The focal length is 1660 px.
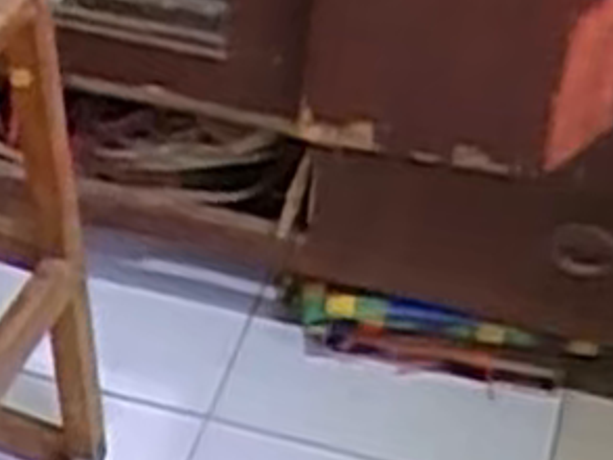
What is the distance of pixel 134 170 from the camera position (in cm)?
191.3

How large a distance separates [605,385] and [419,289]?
241mm

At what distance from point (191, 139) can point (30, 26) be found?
504mm

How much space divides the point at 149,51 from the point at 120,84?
0.064 metres

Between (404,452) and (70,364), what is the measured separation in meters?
0.410

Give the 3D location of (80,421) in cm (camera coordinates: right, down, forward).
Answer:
(-23.1, 19.6, 168.4)

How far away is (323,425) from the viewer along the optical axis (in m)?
1.845

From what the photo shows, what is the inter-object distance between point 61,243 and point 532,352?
2.040 feet

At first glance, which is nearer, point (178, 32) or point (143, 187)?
point (178, 32)

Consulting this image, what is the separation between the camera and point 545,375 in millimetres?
1895

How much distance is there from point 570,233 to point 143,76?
475 millimetres

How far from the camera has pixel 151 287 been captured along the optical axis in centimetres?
195.5

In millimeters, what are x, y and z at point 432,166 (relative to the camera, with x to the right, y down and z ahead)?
(127, -65, 1706)

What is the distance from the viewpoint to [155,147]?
1858mm

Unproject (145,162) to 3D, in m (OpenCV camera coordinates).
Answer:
(-0.184, -0.078, 1.892)

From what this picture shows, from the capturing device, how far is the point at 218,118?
1.755 metres

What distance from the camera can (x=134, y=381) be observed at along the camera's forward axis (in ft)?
6.056

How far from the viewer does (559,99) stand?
1.774 metres

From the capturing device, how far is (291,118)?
1707 mm
